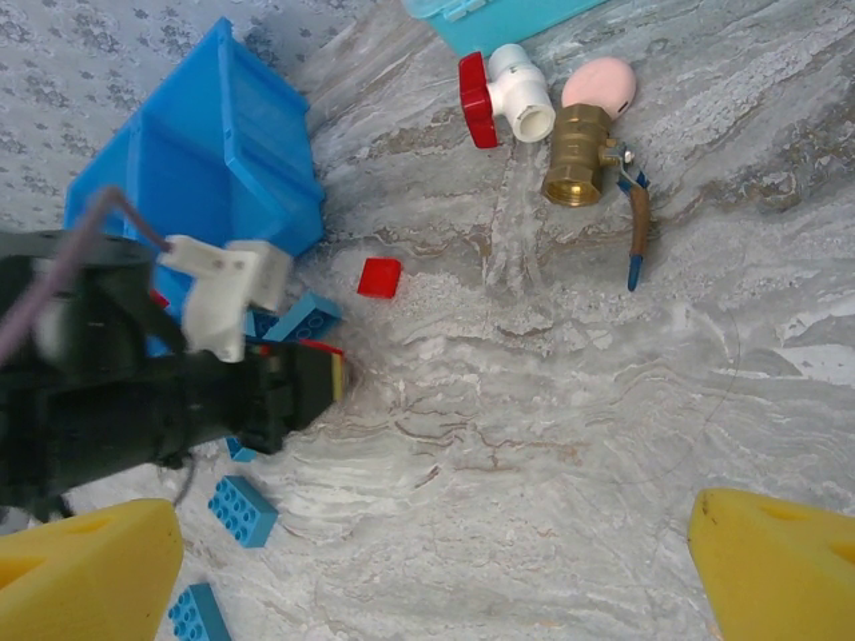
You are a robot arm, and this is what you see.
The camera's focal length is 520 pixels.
With left and right reversed by mistake, which of the brass fitting at pixel (583, 147) or the blue brick at pixel (247, 514) would be picked as 'the one on the left'?
=> The brass fitting.
If a person described the brass fitting at pixel (583, 147) as being to the left of the blue brick at pixel (247, 514) here, did they get it right?
=> No.
